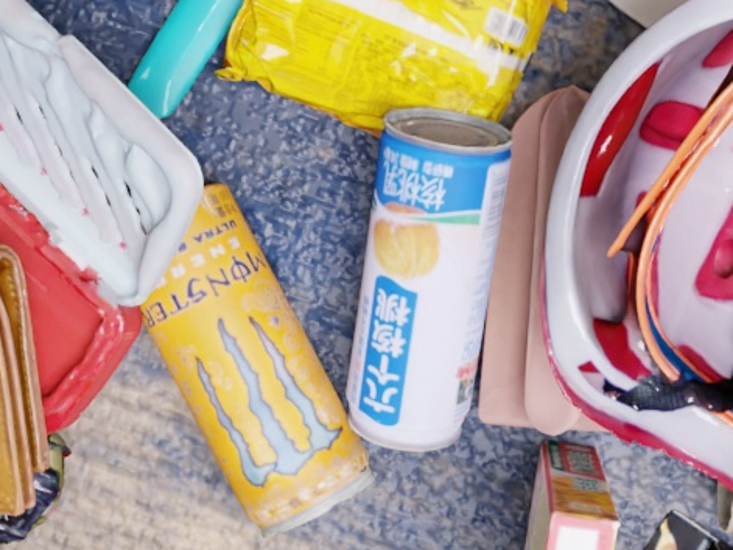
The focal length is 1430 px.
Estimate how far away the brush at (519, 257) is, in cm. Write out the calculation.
Edge pixels: (535, 101), (550, 436)
True size across the line of sight: about 14.2 cm
Apparent size = sqrt((550 - 535)^2 + (436 - 101)^2) = 335 px
Depth = focal length * true size / apparent size = 1430 * 14.2 / 335 = 60.6 cm
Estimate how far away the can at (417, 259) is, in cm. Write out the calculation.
Edge pixels: (451, 112), (401, 449)
True size across the line of sight: about 14.1 cm
Apparent size = sqrt((451 - 401)^2 + (449 - 112)^2) = 341 px
Depth = focal length * true size / apparent size = 1430 * 14.1 / 341 = 59.1 cm
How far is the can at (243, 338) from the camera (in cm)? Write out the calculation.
Edge pixels: (205, 186), (363, 488)
True size across the line of sight: about 14.6 cm
Apparent size = sqrt((363 - 205)^2 + (488 - 186)^2) = 341 px
Depth = focal length * true size / apparent size = 1430 * 14.6 / 341 = 61.2 cm
